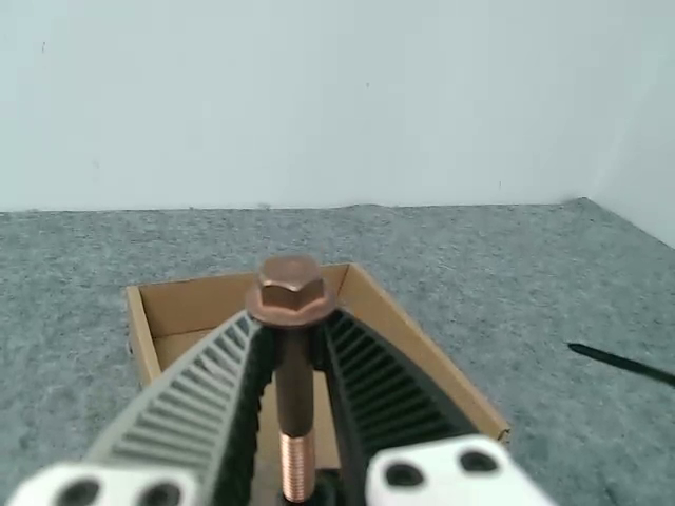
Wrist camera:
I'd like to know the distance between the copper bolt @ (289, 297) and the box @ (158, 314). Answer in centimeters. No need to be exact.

roughly 19 centimeters

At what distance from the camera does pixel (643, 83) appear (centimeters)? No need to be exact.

roughly 56 centimeters

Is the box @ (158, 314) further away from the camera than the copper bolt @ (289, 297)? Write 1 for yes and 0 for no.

1

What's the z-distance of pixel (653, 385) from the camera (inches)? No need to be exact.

roughly 12 inches

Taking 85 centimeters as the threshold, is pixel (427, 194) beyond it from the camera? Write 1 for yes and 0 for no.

0

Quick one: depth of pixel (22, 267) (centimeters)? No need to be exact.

roughly 30 centimeters

